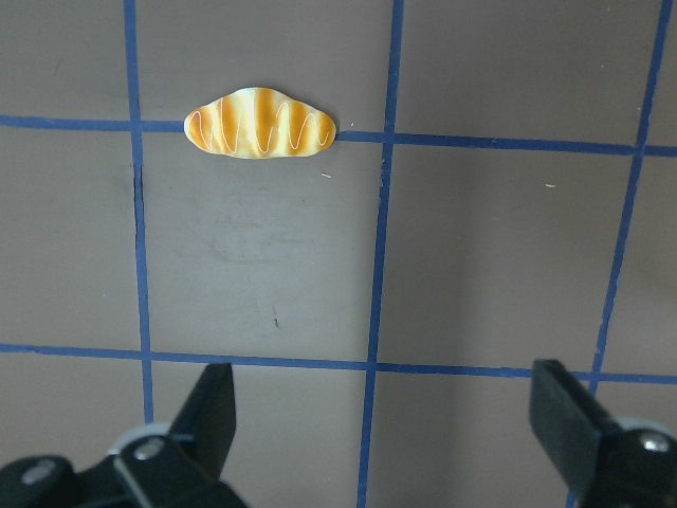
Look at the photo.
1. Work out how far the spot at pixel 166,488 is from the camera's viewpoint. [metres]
0.086
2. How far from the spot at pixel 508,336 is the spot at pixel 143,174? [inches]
15.8
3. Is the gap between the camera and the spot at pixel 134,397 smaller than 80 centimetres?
Yes
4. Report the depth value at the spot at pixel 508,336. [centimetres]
51.7
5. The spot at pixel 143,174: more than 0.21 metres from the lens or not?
Yes
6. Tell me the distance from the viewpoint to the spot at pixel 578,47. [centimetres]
44.6
